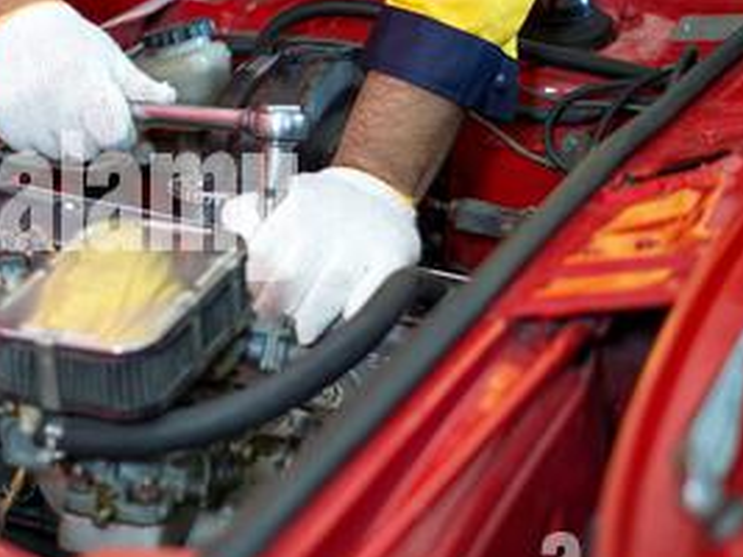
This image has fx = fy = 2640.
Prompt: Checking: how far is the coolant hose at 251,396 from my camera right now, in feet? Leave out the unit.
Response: 5.9

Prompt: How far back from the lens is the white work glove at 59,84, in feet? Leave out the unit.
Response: 7.2

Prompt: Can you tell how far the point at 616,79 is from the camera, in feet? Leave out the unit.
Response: 7.8

